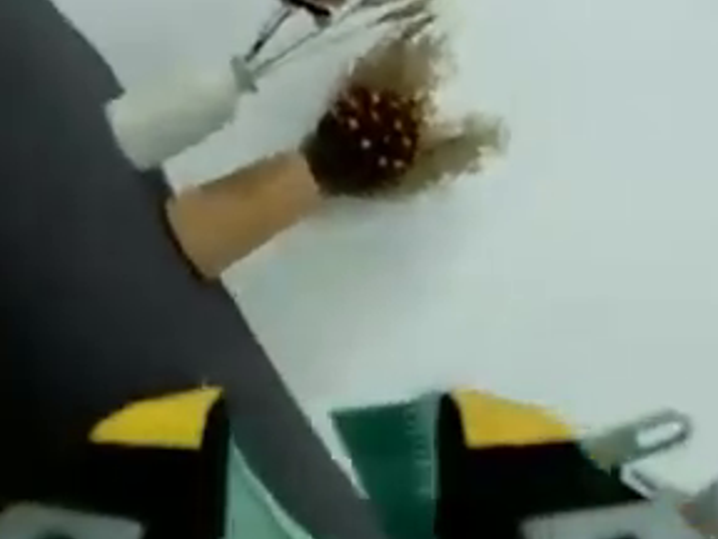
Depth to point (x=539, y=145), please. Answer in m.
0.654 metres.
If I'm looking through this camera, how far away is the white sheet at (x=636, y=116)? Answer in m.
That's 0.681 metres.
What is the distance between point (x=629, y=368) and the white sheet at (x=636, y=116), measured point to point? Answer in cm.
Around 37.8 centimetres, point to point.
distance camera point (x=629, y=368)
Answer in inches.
Depth: 28.2 inches.
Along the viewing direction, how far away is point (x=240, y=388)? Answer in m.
0.396 metres, roughly.
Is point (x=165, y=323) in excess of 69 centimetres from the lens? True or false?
false
